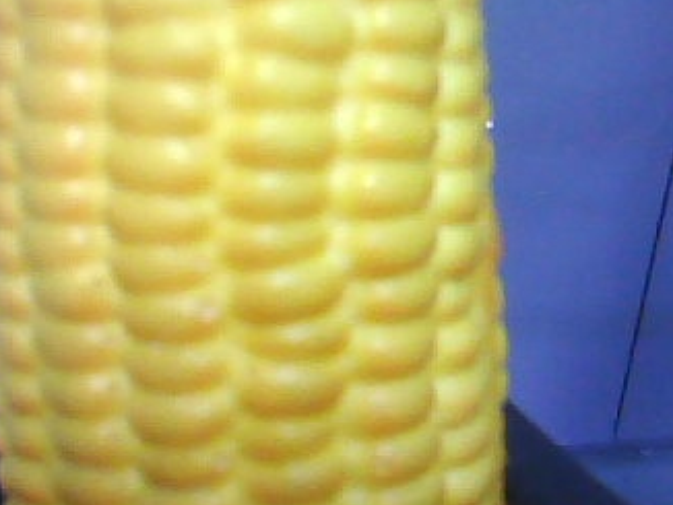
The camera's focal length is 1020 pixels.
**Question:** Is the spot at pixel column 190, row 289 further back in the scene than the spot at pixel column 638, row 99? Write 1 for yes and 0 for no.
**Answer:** 0

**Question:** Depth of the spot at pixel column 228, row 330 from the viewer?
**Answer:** 3.1 inches

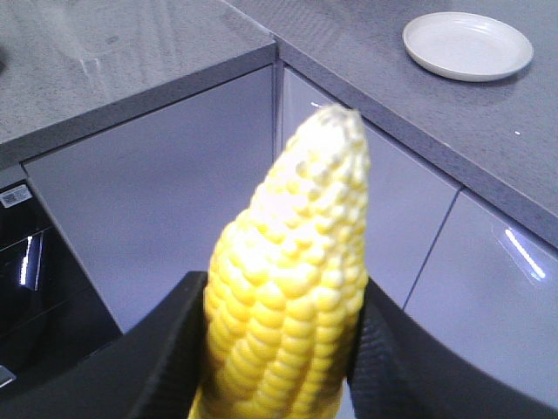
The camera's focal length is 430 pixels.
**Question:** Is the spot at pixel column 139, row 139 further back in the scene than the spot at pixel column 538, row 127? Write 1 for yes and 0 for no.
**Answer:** 1

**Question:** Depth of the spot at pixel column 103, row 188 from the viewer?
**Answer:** 29.7 inches

